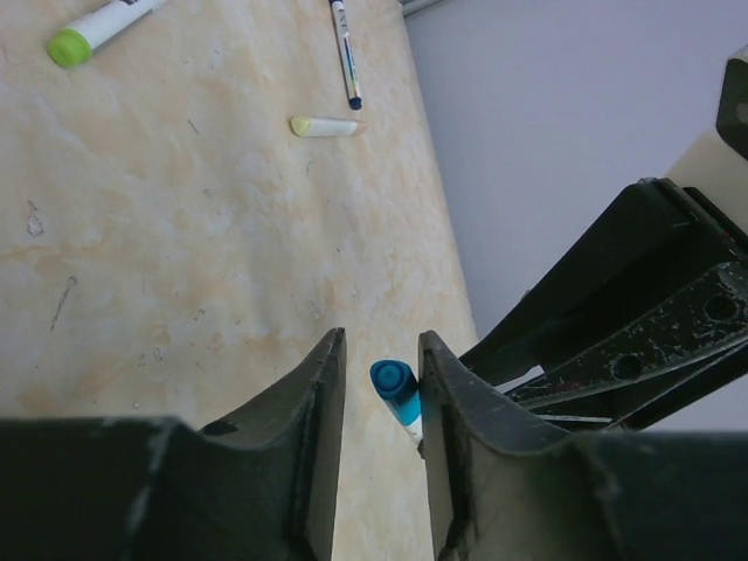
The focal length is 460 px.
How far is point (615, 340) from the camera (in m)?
0.155
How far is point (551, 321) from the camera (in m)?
0.170
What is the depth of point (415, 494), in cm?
34.5
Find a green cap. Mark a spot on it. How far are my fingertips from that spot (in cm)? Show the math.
Where the fingertips would meet: pixel (382, 340), depth ≈ 14.9 cm
Green cap: pixel (68, 49), depth ≈ 14.7 cm
Forward = object depth − fingertip depth = 14.7 − 14.9 = -0.2 cm
Right of the fingertips ≈ -10.3 cm
Down from the fingertips ≈ -9.5 cm
Straight-line distance = √(forward² + right² + down²) = √((-0.2)² + (-10.3)² + (-9.5)²) = 14.0 cm
